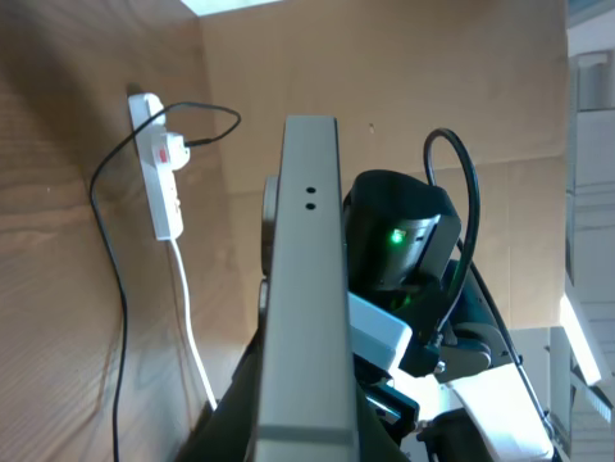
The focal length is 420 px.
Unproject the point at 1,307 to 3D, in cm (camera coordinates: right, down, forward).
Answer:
(-23.9, 6.0, 31.0)

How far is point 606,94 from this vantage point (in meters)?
2.752

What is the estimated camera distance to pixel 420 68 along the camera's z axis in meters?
0.912

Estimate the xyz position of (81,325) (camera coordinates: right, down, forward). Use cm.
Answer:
(-22.9, 9.5, 40.7)

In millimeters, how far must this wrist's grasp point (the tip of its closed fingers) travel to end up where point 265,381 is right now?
33

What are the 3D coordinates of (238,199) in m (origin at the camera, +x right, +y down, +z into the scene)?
(-0.171, -0.078, 1.027)

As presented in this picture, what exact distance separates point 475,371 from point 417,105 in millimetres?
753

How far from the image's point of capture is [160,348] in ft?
1.904

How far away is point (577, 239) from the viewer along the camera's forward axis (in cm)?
297.2

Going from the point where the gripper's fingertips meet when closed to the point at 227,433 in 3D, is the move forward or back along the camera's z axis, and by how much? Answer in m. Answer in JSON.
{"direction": "back", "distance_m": 0.034}

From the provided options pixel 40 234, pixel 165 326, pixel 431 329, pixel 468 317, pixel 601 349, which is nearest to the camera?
pixel 431 329

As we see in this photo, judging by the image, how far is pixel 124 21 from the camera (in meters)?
0.574

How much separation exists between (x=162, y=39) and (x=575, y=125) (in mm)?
2917

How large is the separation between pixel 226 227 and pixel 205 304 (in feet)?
0.834

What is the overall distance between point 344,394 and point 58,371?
396 millimetres

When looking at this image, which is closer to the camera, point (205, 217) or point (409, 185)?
point (409, 185)

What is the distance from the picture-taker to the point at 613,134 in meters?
2.779

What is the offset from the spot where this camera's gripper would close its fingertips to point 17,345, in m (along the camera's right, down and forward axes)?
(-0.229, 0.059, 0.227)

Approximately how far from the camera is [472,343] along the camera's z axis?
0.928 ft

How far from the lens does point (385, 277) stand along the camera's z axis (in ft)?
0.859

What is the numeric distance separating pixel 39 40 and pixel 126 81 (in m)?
0.176

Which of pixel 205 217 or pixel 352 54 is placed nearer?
pixel 205 217

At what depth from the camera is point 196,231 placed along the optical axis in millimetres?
776

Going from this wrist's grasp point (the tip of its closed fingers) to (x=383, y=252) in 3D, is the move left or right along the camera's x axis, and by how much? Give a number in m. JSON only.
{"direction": "right", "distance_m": 0.051}

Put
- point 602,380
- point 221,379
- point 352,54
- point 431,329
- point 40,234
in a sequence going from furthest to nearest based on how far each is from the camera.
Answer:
point 602,380
point 352,54
point 221,379
point 40,234
point 431,329

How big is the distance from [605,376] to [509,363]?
127.36 inches

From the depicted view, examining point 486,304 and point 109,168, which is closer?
point 486,304
